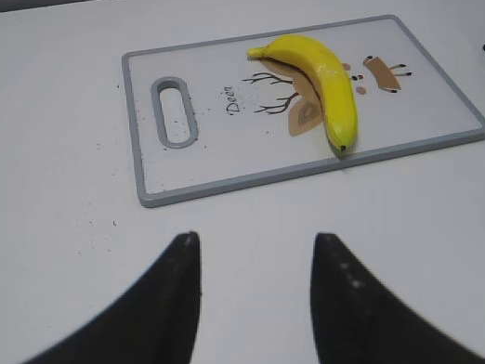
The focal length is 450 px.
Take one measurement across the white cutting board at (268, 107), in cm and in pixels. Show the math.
Physical size ≈ 35.1 cm
Opposite edges: (131, 131), (448, 78)
Apparent size = √((448 − 131)² + (131 − 78)²) = 321 px
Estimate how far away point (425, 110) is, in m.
0.48
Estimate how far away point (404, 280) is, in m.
0.36
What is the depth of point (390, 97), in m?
0.49
